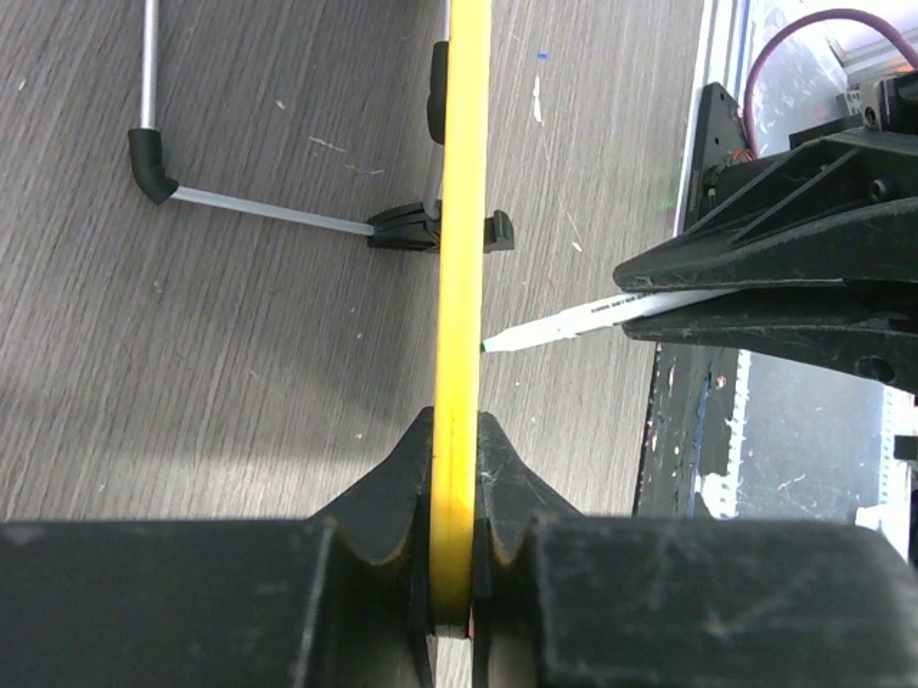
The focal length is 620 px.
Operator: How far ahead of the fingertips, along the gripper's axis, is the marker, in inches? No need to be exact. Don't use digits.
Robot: Two inches
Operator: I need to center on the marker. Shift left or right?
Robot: Right
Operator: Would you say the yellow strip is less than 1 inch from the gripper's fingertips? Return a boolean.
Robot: False
